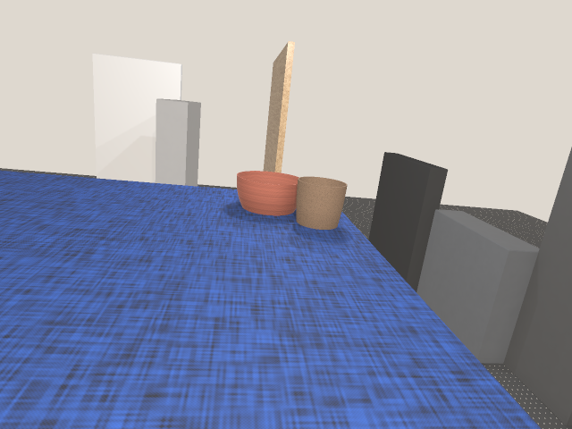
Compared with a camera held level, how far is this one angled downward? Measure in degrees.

16 degrees

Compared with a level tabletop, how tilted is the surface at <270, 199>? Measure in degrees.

78 degrees

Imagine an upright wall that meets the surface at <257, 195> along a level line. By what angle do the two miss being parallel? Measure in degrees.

9 degrees

